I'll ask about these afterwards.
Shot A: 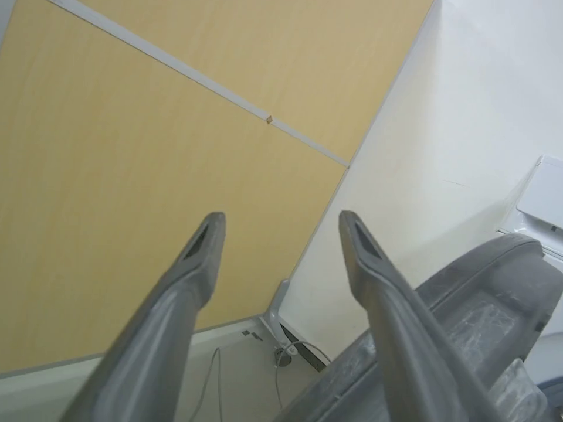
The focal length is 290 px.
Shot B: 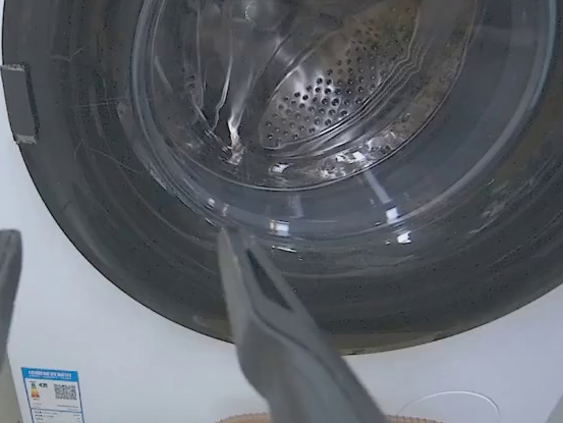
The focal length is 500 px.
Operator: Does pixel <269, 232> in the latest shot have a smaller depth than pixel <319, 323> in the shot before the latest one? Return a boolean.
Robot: true
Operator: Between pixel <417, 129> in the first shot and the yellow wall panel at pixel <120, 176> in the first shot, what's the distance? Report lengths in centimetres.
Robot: about 97.8 centimeters
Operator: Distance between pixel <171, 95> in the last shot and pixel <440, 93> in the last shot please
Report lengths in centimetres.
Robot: about 23.1 centimeters
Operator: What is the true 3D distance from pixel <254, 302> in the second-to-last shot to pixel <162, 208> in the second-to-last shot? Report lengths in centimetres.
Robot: about 63.2 centimeters
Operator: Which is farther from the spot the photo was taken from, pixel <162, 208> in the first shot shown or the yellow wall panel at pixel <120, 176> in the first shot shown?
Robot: pixel <162, 208> in the first shot shown
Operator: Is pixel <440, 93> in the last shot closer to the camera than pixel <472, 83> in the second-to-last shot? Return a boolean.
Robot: true
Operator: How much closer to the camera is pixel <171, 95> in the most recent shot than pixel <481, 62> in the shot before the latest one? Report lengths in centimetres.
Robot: 49.1 centimeters
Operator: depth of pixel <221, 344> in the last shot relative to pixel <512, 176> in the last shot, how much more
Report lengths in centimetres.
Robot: about 9.0 centimeters
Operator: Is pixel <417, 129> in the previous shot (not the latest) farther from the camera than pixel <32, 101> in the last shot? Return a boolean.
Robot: true
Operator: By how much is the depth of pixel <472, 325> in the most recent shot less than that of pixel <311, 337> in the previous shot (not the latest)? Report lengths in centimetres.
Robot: 70.8 centimeters
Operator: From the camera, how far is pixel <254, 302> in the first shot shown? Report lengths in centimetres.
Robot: about 114.5 centimeters
